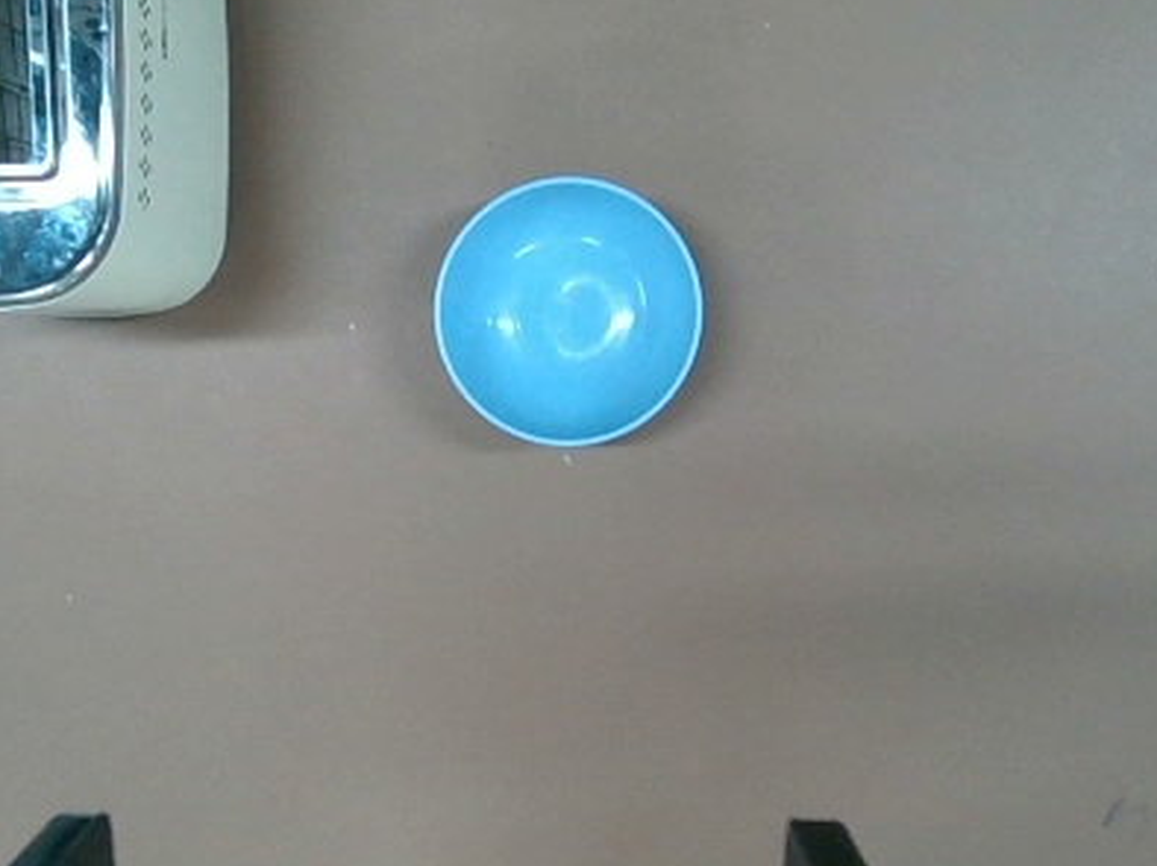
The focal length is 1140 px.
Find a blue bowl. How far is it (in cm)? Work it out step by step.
Location: (568, 309)
Edges: (568, 177), (568, 447)
Apparent size = 447 - 177 = 270 px
Physical size: about 14.1 cm
Depth = focal length * physical size / apparent size = 1140 * 14.1 / 270 = 59.5 cm
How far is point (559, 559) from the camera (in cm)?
64.8
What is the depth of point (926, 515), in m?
0.64
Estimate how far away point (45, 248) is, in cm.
46.1
